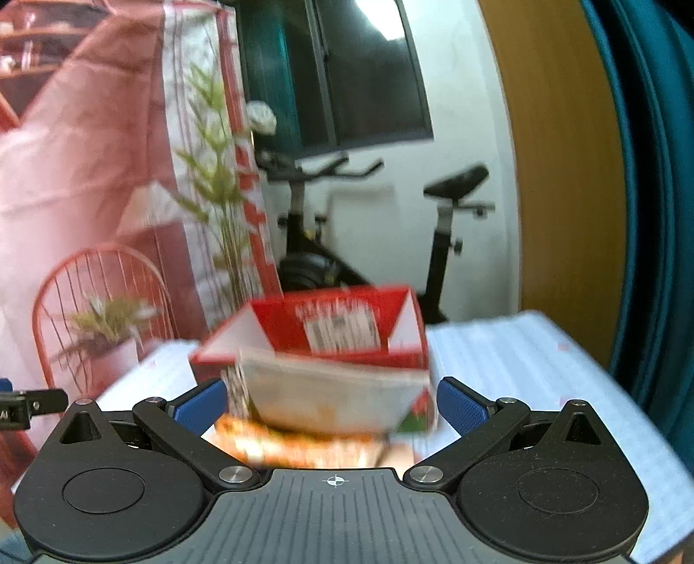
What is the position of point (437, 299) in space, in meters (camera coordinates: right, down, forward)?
(0.379, -0.016, 1.124)

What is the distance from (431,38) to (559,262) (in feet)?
3.677

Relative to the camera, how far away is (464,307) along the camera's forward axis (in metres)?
1.372

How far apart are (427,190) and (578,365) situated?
780mm

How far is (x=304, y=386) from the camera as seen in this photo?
11.03 inches

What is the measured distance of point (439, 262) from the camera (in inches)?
42.26

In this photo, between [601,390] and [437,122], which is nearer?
[601,390]

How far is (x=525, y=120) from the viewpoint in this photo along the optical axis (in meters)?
0.553

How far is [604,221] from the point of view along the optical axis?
540mm

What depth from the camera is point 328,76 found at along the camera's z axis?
4.504ft

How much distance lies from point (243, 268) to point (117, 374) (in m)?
0.565

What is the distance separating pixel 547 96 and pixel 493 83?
0.491 metres

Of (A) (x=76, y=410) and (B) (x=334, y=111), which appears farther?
(B) (x=334, y=111)

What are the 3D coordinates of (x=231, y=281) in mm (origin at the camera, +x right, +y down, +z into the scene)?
(-335, -73, 1041)

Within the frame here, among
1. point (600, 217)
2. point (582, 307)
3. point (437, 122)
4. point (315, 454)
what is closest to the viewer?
point (315, 454)

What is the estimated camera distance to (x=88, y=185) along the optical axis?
564 mm

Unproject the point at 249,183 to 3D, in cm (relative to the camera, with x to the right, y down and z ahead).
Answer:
(-29.9, -43.4, 109.0)

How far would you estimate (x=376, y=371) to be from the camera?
0.351 m

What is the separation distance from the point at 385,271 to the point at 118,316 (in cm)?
111.9

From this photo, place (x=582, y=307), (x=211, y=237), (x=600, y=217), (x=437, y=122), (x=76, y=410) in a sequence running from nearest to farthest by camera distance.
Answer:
(x=76, y=410)
(x=600, y=217)
(x=582, y=307)
(x=211, y=237)
(x=437, y=122)

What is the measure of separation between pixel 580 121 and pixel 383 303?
2.079ft

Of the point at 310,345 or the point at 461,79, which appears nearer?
the point at 310,345

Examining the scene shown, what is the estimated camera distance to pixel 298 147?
1.596 metres
